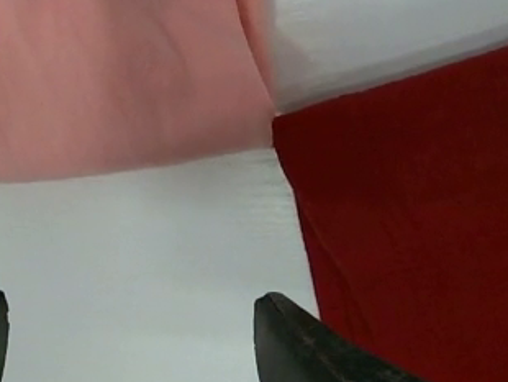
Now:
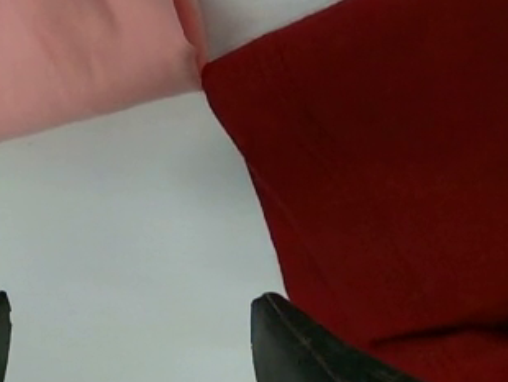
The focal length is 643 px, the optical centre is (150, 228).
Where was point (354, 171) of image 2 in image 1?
[423, 237]
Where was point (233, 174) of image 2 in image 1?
[282, 226]
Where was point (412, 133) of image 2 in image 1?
[490, 206]
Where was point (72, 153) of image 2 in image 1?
[100, 190]
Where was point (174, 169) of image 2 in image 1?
[216, 216]
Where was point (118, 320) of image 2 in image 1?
[131, 360]
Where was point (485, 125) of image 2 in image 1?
out of view
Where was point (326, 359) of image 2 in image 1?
on the gripper
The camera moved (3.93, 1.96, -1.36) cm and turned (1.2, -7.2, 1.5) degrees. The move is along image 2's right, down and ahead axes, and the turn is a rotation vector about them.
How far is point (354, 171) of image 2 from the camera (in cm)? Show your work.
In image 1: (423, 237)
Lens distortion: small
Without the rotation = (423, 237) rotated by (-1.2, 7.2, -1.5) degrees = (525, 243)
Parallax in x = 525 - 354 = 171 px
Pixels from centre = 525 - 150 = 375 px
Depth = (focal length × move right - pixels from centre × move ahead) / parallax = (643 × 3.93 - 375 × (-1.36)) / 171 = (2526.99 - (-510)) / 171 = 3036.99 / 171 = 17.8 cm
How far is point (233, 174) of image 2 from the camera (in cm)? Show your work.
In image 1: (282, 226)
Lens distortion: small
Without the rotation = (282, 226) rotated by (-1.2, 7.2, -1.5) degrees = (369, 235)
Parallax in x = 369 - 233 = 136 px
Pixels from centre = 369 - 150 = 219 px
Depth = (focal length × move right - pixels from centre × move ahead) / parallax = (643 × 3.93 - 219 × (-1.36)) / 136 = (2526.99 - (-297.84)) / 136 = 2824.83 / 136 = 20.8 cm
